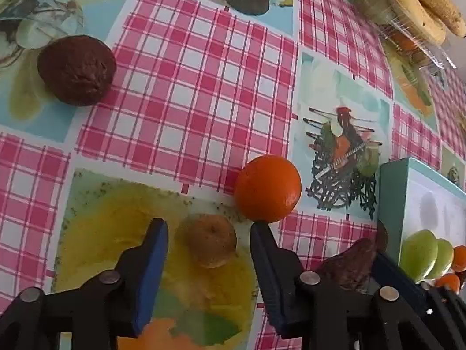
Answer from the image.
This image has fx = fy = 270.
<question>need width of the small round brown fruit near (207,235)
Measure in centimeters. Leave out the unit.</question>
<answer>2.4</answer>
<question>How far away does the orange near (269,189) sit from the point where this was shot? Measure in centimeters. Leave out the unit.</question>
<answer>12.5</answer>
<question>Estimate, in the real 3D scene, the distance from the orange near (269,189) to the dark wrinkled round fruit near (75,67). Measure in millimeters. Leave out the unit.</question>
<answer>106</answer>
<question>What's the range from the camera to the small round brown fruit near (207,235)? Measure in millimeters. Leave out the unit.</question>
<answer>123</answer>
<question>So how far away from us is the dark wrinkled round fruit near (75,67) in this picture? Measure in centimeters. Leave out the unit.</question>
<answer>10.8</answer>
